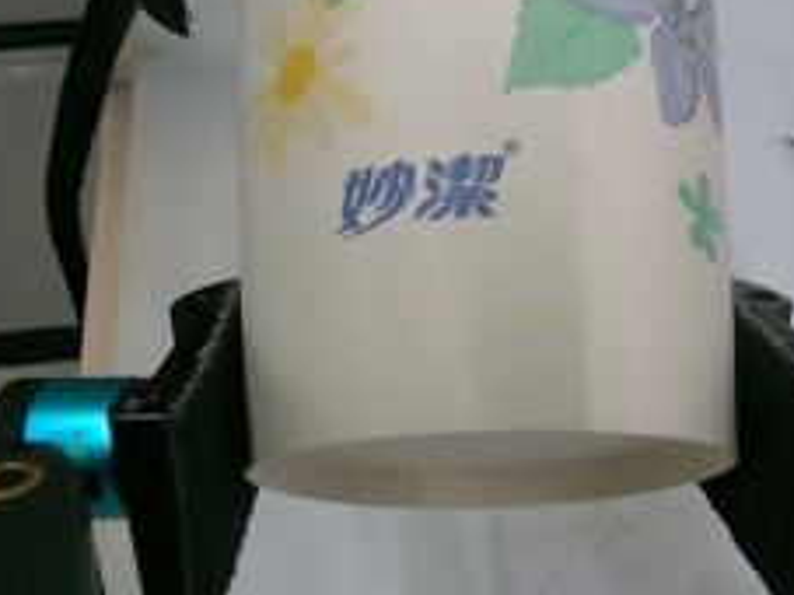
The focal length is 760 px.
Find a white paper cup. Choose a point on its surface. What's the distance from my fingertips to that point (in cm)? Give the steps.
Where the fingertips would meet: at (471, 432), depth ≈ 11.2 cm
White paper cup: at (487, 250), depth ≈ 7.2 cm
Ahead = object depth − fingertip depth = 7.2 − 11.2 = -4.0 cm
Right of the fingertips ≈ -0.2 cm
Down from the fingertips ≈ -2.0 cm
Total distance = √(ahead² + right² + down²) = √((-4.0)² + (-0.2)² + (-2.0)²) = 4.5 cm
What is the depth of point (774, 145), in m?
0.297
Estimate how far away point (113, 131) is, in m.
0.321
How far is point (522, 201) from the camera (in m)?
0.072
